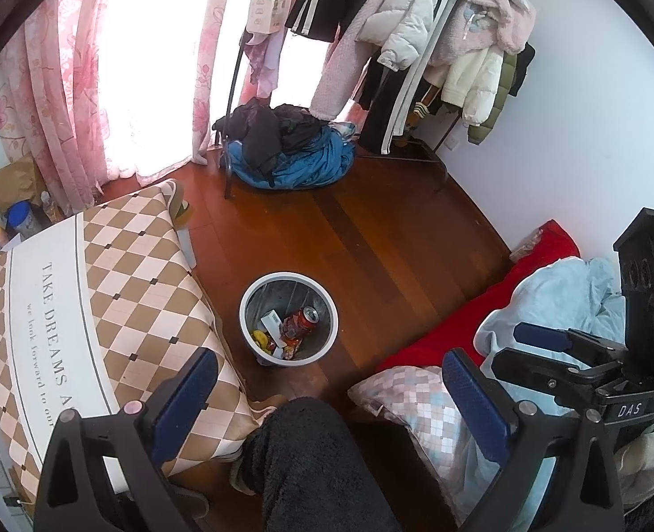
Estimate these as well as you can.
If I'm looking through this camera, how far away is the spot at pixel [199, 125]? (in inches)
38.9

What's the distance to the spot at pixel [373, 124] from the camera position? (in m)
1.105

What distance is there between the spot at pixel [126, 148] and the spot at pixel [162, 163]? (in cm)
20.2

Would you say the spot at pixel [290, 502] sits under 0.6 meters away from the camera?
Yes.

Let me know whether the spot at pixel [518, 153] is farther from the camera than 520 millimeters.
Yes.

